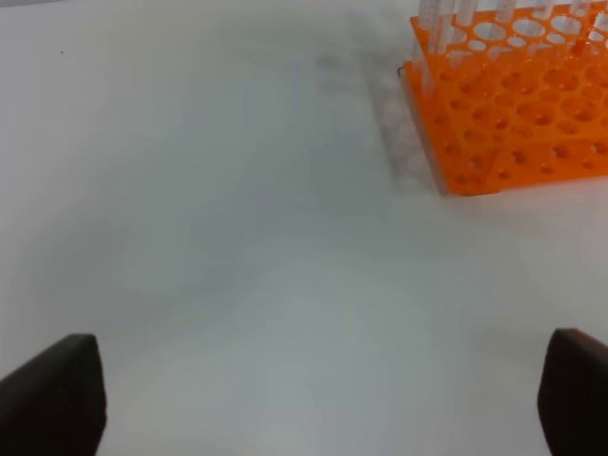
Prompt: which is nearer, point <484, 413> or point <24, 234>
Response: point <484, 413>

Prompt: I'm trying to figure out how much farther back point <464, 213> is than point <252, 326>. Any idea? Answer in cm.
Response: 6.3

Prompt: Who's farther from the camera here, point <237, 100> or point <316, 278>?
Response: point <237, 100>

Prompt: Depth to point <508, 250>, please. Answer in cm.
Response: 42.8

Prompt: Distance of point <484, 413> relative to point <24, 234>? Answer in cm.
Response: 34.5

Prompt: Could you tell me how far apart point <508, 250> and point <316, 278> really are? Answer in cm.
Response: 14.4

